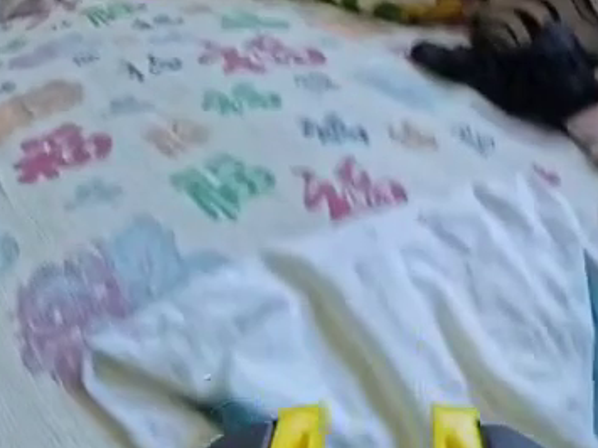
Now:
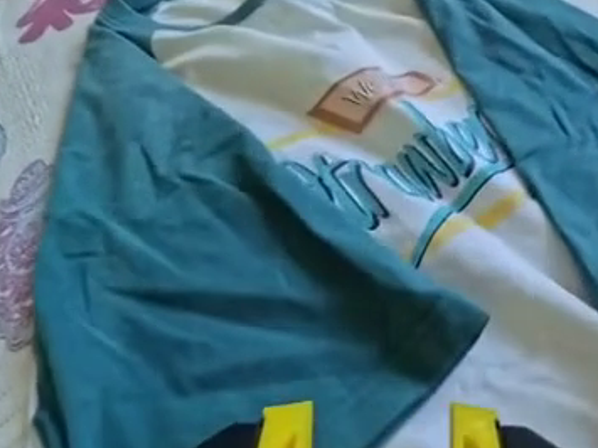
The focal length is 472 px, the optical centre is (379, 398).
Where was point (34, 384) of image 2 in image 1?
[57, 401]
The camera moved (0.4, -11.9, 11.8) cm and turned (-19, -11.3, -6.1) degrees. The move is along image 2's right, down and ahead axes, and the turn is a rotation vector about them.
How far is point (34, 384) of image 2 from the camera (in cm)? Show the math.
Match in image 1: (57, 401)
Lens distortion: too large to triangulate
Estimated depth ≈ 20.2 cm
